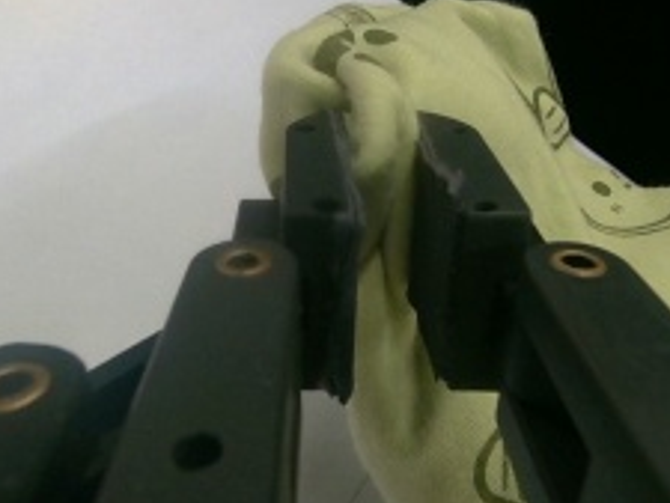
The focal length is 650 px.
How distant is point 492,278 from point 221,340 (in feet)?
0.13

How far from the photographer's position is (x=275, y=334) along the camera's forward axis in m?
0.07

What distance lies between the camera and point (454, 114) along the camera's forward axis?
0.13 meters

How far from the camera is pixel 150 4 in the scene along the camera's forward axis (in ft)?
1.15

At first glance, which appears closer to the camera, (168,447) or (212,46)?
(168,447)

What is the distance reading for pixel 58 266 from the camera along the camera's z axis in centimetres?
23.0

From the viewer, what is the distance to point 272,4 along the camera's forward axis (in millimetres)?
405

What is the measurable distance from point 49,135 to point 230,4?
0.549ft

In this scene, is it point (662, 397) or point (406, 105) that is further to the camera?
point (406, 105)

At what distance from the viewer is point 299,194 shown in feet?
0.30

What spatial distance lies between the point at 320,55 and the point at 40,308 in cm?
14.3

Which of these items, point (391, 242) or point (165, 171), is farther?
point (165, 171)

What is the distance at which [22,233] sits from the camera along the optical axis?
23.2cm

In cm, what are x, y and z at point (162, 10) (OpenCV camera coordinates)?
(-9.5, -13.3, 35.1)

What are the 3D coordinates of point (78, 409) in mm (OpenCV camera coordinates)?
(-24, 15, 61)

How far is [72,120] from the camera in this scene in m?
0.28

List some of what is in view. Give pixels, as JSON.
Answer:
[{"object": "cloth", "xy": [594, 230]}]

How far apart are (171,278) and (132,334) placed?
0.097ft
